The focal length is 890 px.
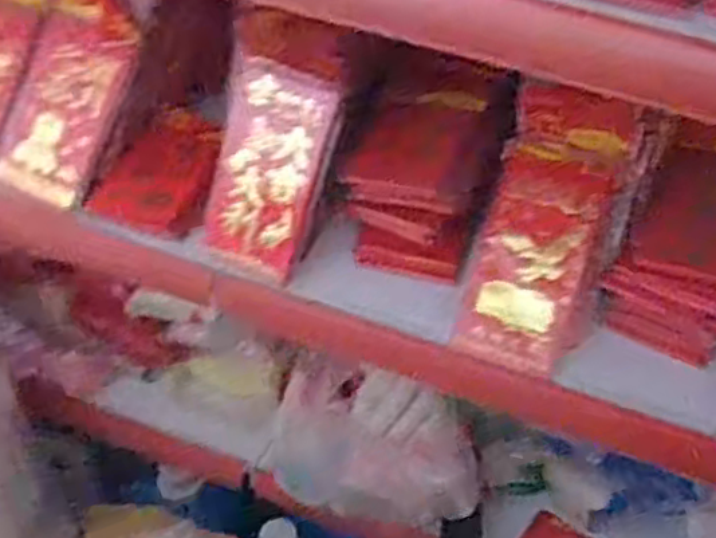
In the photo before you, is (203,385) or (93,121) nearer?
(93,121)

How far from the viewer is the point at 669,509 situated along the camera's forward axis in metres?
0.835

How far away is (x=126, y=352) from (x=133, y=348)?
0.036 feet

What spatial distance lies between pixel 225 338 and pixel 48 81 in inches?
11.61

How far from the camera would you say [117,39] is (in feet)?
2.686

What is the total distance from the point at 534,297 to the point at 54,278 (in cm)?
61.3

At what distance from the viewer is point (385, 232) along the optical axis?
766mm

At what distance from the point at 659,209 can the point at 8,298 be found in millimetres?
740

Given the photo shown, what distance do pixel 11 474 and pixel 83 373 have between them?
0.504 feet

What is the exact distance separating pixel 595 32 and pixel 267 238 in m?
0.316

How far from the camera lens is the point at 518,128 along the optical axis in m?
0.743

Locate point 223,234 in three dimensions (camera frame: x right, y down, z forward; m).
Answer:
(-0.110, -0.026, 0.762)

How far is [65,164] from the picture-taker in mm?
814

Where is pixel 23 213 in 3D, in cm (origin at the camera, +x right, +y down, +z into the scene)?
(-29.1, -4.5, 82.3)

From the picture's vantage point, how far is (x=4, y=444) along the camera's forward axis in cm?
92.2

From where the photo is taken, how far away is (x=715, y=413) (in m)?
0.647

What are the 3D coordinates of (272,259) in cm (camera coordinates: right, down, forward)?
(-6.8, -0.5, 74.6)

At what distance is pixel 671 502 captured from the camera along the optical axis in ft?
2.728

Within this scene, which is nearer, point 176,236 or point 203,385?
point 176,236

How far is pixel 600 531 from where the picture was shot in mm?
880
